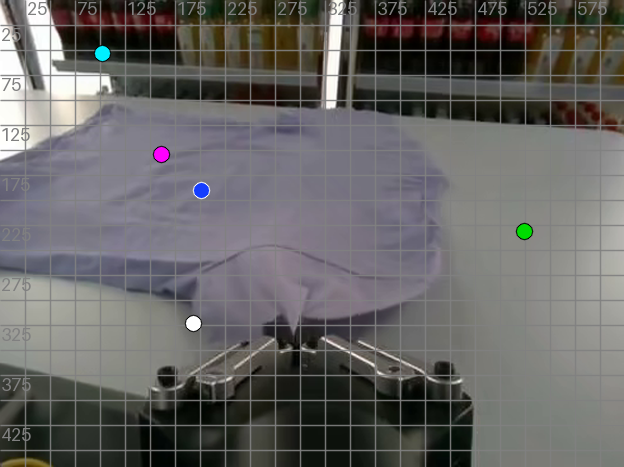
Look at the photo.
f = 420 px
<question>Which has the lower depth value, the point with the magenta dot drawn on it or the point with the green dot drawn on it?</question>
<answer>the point with the green dot drawn on it</answer>
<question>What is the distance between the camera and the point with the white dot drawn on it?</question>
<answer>13.1 inches</answer>
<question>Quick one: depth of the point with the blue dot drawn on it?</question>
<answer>19.4 inches</answer>
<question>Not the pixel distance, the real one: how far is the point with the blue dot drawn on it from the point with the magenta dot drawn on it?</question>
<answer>5.3 inches</answer>
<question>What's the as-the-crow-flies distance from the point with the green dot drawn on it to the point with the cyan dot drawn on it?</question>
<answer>53.7 inches</answer>
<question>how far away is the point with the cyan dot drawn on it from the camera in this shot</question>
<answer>51.5 inches</answer>
